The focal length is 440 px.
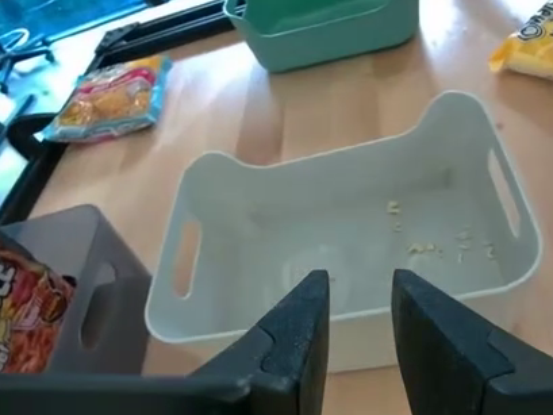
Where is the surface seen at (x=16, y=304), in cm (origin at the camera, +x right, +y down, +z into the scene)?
(-17.7, 6.7, 31.5)

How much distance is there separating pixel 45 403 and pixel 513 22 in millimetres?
491

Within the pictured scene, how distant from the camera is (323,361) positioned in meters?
0.084

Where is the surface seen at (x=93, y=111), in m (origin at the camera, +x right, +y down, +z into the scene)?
(-0.208, -0.110, 0.522)

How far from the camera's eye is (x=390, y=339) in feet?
0.712

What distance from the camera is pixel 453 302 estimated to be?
8.2 centimetres

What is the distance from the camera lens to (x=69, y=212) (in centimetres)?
32.3

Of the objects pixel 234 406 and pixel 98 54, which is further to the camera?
pixel 98 54

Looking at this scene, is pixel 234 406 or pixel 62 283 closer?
pixel 234 406

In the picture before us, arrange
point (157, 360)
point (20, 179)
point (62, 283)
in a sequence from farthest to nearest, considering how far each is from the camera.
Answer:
point (20, 179) > point (62, 283) > point (157, 360)

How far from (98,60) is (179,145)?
0.289 metres

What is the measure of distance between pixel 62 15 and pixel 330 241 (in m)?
3.897

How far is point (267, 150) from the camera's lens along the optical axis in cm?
41.8

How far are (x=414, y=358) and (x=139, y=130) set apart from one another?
493 mm

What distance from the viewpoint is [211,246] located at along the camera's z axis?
0.311 meters

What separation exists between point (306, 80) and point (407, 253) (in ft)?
0.836

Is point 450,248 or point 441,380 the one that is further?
point 450,248

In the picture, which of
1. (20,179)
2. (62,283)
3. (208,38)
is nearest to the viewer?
(62,283)

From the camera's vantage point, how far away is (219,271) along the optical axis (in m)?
0.312

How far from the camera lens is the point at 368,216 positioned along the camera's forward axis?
31.7cm

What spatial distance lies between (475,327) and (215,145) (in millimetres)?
403

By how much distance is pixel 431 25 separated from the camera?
17.92 inches

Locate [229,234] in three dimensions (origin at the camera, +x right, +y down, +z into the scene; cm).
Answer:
(-3.4, 2.0, 32.9)
